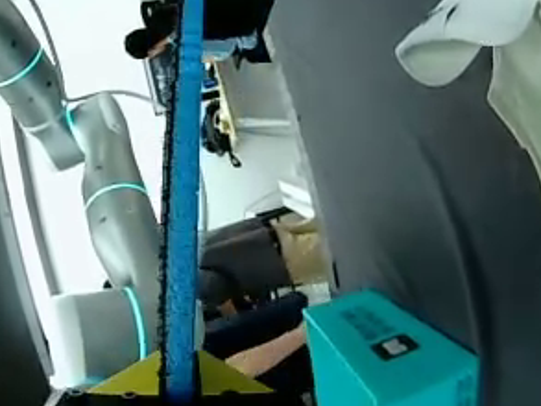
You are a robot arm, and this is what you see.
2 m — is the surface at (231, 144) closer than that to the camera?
no
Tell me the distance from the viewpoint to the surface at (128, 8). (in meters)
3.05 m
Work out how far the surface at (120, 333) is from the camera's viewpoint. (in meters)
0.39 m
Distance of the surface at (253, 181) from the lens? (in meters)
3.27 m
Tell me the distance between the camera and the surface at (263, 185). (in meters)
3.28 m
